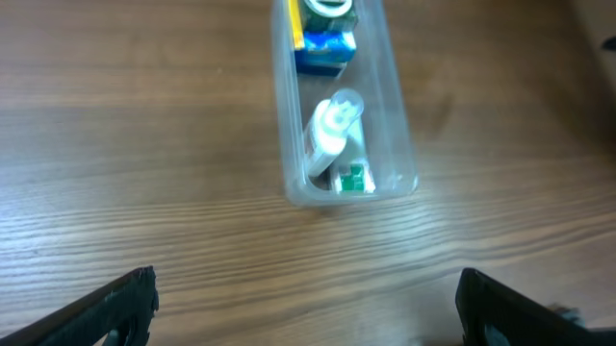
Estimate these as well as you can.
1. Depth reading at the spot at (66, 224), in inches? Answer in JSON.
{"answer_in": 12.1}
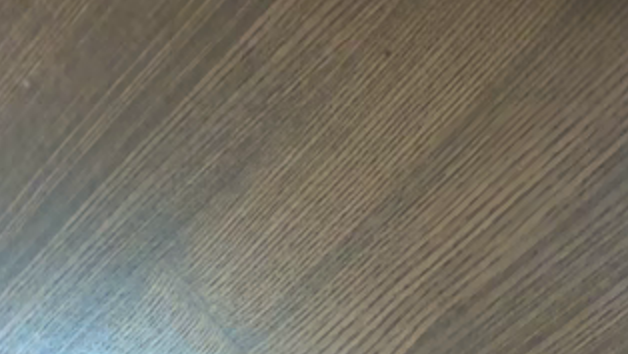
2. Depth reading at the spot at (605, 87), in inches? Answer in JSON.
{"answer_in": 9.7}
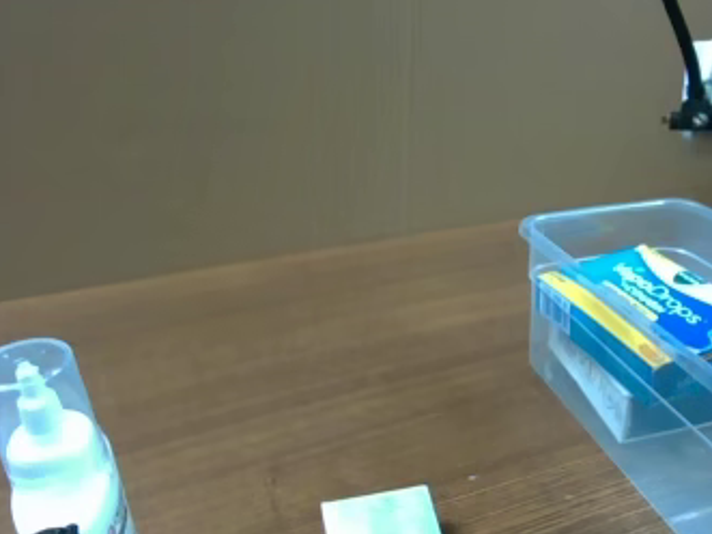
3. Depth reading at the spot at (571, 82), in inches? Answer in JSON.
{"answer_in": 25.8}
